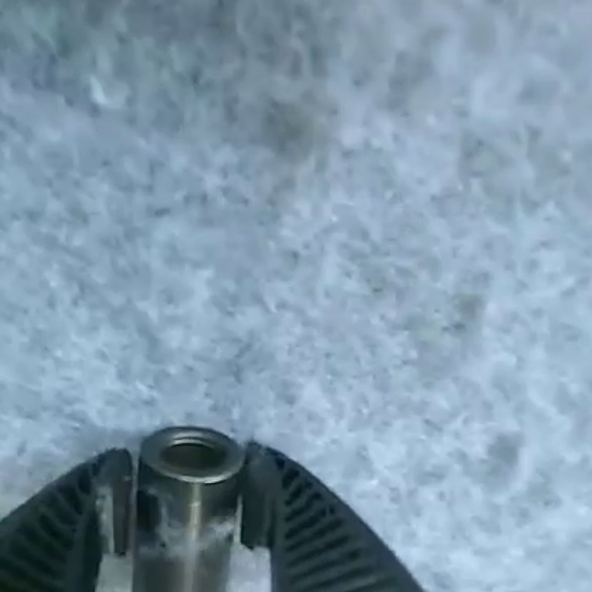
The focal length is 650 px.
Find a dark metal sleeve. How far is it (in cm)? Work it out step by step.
Location: (187, 495)
Endpoints: (137, 526), (233, 537)
Size in pixels = √((233 − 137)² + (537 − 526)²) = 97 px
Physical size ≈ 1.6 cm
Depth = focal length × physical size ÷ size in pixels = 650 × 1.6 ÷ 97 = 10.7 cm
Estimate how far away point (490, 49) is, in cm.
9.3
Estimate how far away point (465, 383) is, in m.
0.114
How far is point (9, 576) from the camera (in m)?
0.086
